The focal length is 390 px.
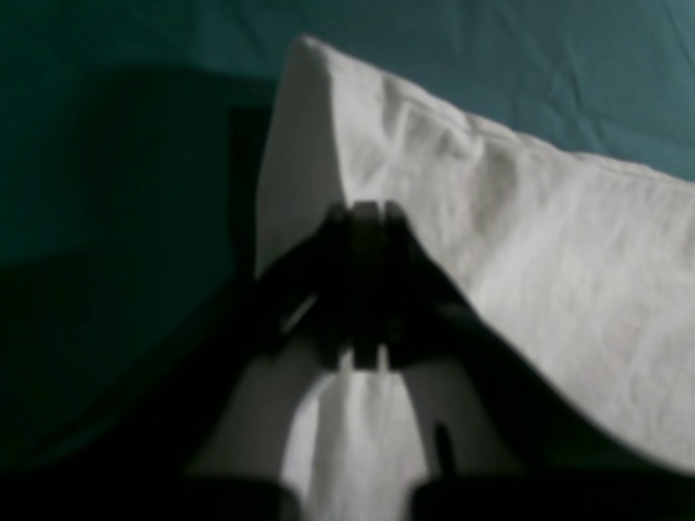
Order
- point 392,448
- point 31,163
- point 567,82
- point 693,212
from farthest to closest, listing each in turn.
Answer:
1. point 693,212
2. point 567,82
3. point 392,448
4. point 31,163

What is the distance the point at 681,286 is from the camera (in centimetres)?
25.6

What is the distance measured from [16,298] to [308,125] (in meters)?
0.086

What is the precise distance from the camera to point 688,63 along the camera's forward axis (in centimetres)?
24.5

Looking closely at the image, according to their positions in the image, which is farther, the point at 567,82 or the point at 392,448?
the point at 567,82

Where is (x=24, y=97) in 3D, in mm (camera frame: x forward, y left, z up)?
(96, 76, 39)

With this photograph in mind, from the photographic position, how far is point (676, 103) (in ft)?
0.789

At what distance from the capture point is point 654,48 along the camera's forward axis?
224mm

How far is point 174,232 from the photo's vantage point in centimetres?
11.2

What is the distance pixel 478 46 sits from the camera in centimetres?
16.0

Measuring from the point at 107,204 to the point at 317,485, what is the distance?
0.110 metres

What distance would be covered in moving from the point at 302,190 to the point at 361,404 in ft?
0.255

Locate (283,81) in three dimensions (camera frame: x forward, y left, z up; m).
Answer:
(0.120, 0.019, 0.054)

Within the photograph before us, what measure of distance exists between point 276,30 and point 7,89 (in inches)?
2.79

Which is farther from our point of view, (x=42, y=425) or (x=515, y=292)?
(x=515, y=292)

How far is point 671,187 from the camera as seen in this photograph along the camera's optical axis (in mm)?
237

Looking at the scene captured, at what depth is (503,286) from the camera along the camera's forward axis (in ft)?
0.572

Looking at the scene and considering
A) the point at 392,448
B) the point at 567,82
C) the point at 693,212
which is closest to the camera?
the point at 392,448

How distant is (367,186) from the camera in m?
0.129

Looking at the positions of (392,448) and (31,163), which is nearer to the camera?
(31,163)

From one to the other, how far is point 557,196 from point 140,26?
0.581 feet

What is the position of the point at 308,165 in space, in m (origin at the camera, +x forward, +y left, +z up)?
(0.118, 0.012, 0.028)

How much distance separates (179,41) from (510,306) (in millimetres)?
160
